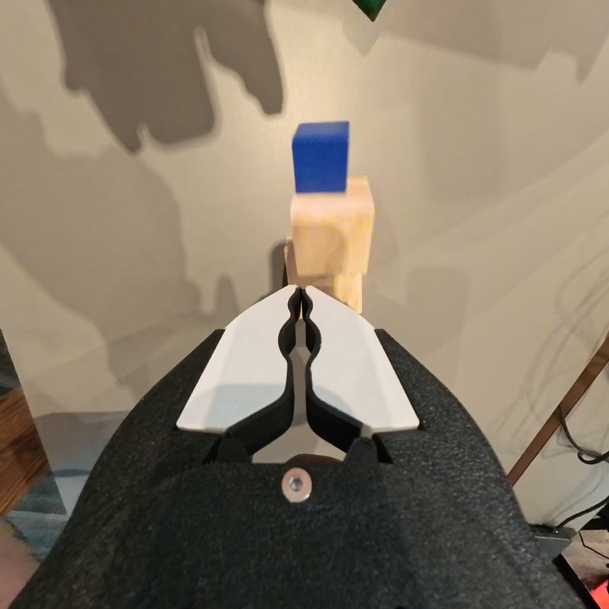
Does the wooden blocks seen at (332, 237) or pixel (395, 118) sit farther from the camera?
pixel (395, 118)

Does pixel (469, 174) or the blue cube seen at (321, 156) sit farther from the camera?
pixel (469, 174)

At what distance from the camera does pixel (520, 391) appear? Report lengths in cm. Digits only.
28.0

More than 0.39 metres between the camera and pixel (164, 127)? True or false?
False

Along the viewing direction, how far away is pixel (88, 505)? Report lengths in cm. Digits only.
5.0

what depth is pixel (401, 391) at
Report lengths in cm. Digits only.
7.2

